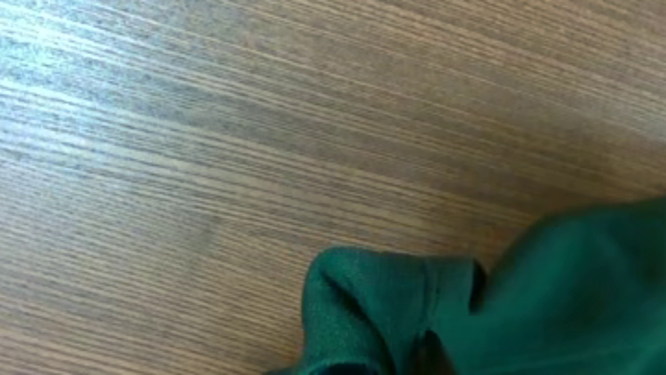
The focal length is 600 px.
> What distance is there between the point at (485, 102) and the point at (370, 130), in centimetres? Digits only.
5.0
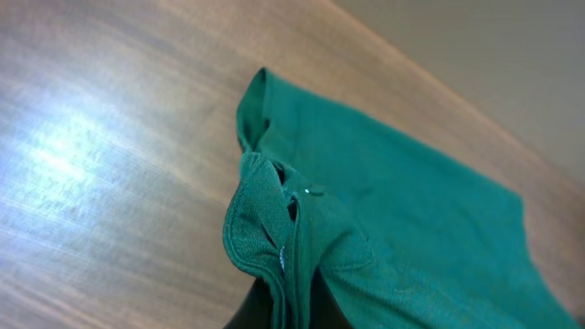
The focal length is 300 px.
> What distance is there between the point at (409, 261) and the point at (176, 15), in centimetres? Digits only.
41.9
